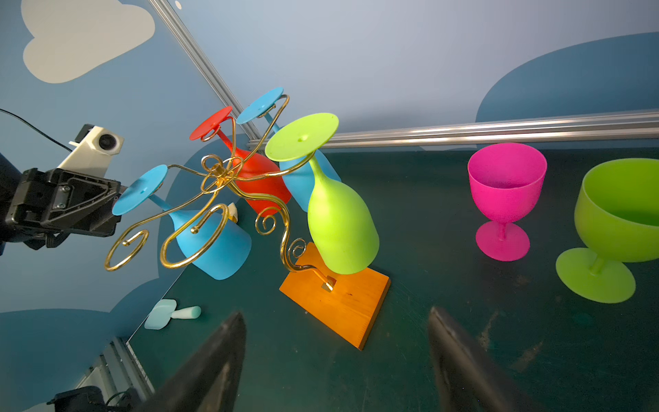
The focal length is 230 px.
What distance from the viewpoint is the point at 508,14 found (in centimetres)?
37.1

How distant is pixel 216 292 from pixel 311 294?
0.304 m

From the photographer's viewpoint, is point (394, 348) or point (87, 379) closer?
point (394, 348)

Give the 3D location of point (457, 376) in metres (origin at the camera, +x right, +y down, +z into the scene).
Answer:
(0.041, 0.058, 0.077)

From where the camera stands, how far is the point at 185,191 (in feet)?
2.557

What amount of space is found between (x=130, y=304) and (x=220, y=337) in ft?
2.907

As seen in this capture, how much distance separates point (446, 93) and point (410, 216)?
25.9cm

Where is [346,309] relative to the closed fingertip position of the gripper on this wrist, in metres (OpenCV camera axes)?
(0.027, 0.154, 0.325)

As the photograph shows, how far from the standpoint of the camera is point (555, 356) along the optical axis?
11.33 inches

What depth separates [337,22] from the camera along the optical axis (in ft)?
1.644

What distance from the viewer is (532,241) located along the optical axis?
0.380 meters

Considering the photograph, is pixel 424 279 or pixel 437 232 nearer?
pixel 424 279

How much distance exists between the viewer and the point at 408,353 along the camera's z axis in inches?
13.85

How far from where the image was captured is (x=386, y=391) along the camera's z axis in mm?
333

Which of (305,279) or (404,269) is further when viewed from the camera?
(305,279)

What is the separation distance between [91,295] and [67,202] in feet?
1.779

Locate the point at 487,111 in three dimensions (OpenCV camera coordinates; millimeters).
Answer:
(328, -150, 487)

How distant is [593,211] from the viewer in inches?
9.25

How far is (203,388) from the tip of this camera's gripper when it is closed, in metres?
0.046

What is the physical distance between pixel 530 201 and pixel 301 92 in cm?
59.3

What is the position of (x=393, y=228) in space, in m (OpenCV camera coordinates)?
(0.135, 0.081, 0.508)

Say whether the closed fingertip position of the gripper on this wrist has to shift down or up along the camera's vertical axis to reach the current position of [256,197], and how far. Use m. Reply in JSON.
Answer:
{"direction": "up", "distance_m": 0.040}

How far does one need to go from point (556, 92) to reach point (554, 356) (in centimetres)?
39.7

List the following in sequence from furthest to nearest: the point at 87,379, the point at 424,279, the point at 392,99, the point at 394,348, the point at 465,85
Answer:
1. the point at 87,379
2. the point at 392,99
3. the point at 465,85
4. the point at 424,279
5. the point at 394,348

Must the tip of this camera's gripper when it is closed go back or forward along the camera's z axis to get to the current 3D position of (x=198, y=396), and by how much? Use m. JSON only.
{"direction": "back", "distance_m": 0.031}

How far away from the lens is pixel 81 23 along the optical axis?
0.573 metres

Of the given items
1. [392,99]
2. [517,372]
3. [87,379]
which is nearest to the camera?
[517,372]
